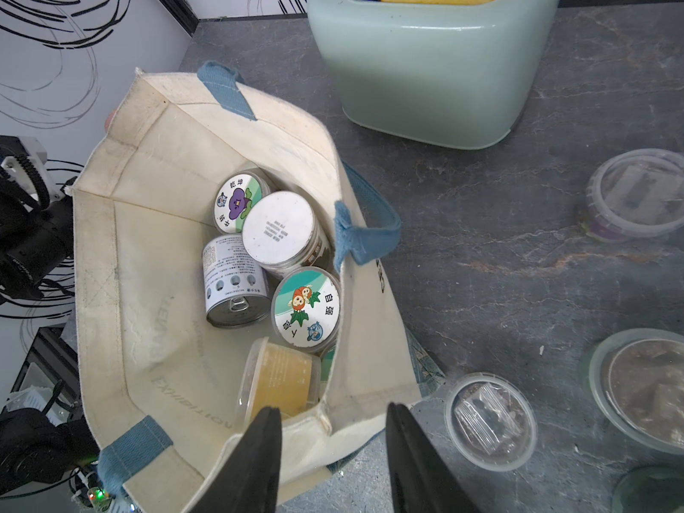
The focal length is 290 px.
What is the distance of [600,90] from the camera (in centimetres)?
32.8

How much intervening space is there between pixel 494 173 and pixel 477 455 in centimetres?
27.7

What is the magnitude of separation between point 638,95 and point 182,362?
54.8 cm

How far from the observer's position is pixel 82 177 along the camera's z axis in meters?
0.242

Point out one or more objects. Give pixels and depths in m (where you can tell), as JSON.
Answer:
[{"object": "cream canvas bag", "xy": [142, 267], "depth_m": 0.283}, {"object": "clear tub", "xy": [281, 377]}, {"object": "pull-tab can", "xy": [231, 284], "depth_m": 0.305}]

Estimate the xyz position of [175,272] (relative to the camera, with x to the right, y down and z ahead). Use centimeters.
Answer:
(-18.7, 1.6, 31.4)

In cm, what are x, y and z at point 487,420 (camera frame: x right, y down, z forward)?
(12.4, 13.1, 25.0)

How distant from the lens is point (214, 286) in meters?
0.309

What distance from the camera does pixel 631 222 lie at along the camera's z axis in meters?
0.240

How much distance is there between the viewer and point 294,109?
0.602ft

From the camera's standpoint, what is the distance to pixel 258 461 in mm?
70

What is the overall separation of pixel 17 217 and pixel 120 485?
0.828 ft

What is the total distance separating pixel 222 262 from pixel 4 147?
23.6 centimetres

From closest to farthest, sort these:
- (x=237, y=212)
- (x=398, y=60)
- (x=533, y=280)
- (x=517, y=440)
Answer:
(x=517, y=440)
(x=398, y=60)
(x=533, y=280)
(x=237, y=212)

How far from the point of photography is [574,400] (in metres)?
0.279

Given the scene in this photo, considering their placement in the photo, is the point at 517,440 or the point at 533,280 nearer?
the point at 517,440

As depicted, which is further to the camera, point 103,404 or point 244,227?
point 244,227

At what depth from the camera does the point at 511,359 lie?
0.991 feet
